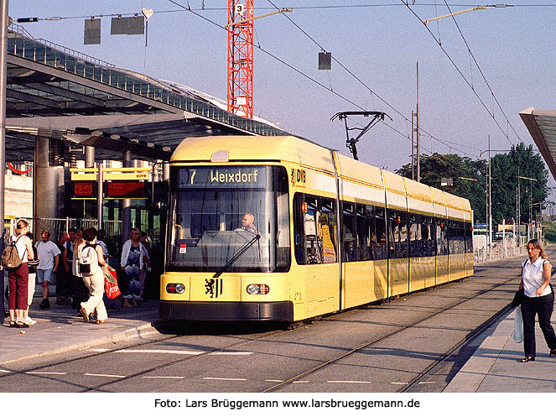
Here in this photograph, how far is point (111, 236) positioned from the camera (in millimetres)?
23932

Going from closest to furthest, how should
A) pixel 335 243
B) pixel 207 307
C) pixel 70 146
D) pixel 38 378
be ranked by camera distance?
pixel 38 378 → pixel 207 307 → pixel 335 243 → pixel 70 146

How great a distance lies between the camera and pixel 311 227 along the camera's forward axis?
1657 centimetres

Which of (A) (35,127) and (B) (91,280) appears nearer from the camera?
(B) (91,280)

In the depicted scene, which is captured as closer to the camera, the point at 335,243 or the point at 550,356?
the point at 550,356

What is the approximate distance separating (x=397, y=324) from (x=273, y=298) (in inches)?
138

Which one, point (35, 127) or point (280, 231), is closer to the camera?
point (280, 231)

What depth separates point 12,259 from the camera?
1534cm

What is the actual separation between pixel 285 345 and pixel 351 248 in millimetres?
5505

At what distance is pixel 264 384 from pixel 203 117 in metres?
10.00

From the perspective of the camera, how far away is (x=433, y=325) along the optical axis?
1764 centimetres

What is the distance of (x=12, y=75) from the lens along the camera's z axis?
2376cm

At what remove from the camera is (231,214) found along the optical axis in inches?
596

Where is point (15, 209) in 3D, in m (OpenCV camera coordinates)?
(-16.33, 0.05, 60.29)

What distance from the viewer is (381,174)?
76.5 feet

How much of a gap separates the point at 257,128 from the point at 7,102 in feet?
25.0

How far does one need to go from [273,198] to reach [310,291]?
1922 mm

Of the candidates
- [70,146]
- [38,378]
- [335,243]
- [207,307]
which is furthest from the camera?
[70,146]

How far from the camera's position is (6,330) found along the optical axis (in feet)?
49.2

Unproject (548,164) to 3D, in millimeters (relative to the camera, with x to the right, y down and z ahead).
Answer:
(8310, -1338, 29638)

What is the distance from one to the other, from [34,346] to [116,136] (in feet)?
28.0

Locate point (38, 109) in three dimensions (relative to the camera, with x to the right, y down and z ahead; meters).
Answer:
(-7.20, -2.97, 29.09)

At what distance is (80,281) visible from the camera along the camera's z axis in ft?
57.5
